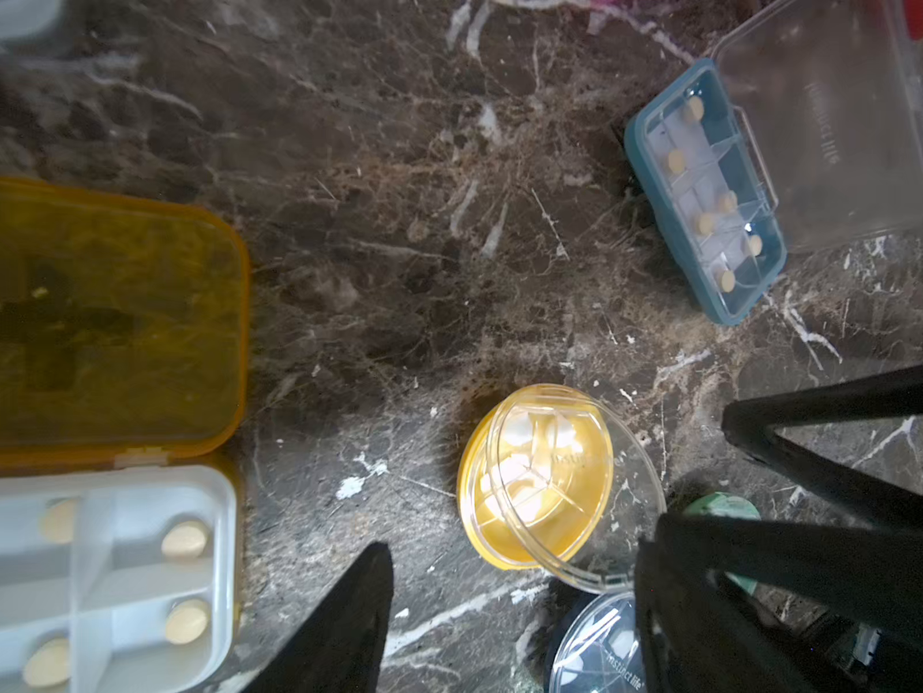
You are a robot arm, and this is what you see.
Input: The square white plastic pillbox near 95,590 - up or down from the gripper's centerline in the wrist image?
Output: down
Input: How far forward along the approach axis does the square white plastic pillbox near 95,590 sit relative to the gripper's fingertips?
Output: 1cm
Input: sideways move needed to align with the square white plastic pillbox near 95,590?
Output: left: 12cm
